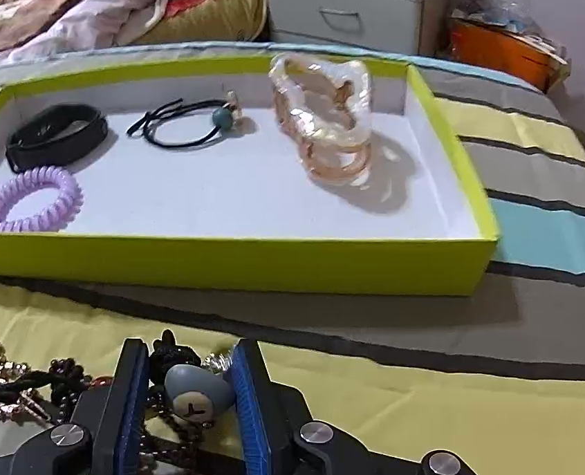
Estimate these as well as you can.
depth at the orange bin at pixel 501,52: 94.8 cm.
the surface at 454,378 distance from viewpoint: 14.3 cm.
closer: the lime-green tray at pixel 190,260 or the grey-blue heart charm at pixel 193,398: The grey-blue heart charm.
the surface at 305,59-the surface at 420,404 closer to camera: The surface at 420,404.
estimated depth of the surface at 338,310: 16.2 cm.
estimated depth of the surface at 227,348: 14.9 cm.
